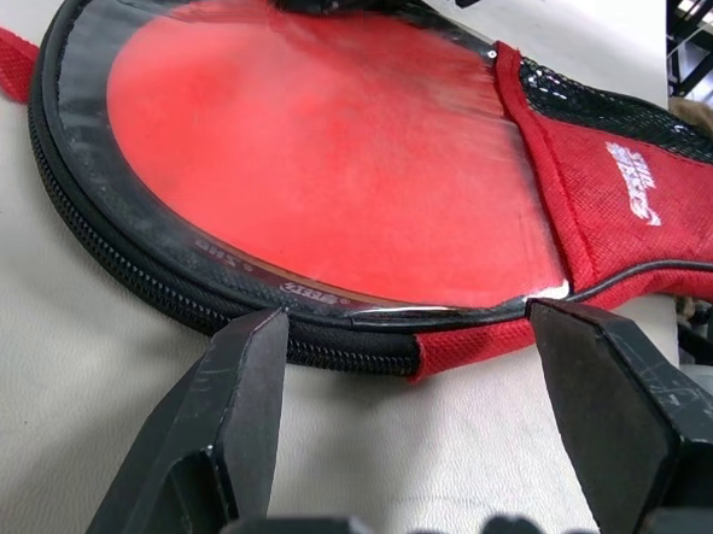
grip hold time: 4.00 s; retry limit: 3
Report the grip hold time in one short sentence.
The grip hold time is 4.00 s.
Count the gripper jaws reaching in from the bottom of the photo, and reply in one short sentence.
There are two gripper jaws.
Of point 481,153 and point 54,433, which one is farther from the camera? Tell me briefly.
It's point 481,153.
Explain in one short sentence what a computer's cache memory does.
Cache memory keeps frequently used data close to the processor so it can be reached quickly.
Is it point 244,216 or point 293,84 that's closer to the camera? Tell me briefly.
The closer one is point 244,216.
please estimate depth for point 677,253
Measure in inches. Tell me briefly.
Roughly 6.2 inches from the viewpoint.
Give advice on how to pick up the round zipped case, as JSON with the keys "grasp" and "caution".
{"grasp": "Close the jaws on the padded edge of the case and lift slowly.", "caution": "Avoid snagging the zip or the mesh, and don't scratch the clear plastic window."}
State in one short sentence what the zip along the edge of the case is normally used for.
It is used to open and close the case.
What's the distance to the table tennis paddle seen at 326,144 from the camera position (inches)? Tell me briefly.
Looks like 6.1 inches.
